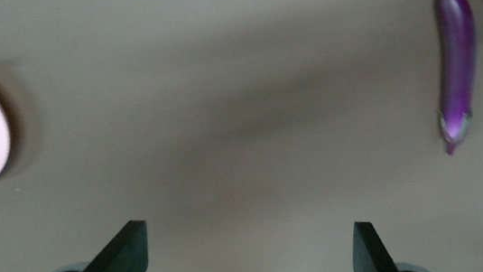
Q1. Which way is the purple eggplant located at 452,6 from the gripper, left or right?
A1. right

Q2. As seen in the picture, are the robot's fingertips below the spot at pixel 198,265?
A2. no

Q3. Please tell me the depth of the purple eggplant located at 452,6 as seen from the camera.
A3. roughly 17.5in

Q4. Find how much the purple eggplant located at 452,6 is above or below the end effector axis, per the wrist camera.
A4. up by 6.0in

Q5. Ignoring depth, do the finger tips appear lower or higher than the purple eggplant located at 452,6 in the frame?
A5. lower

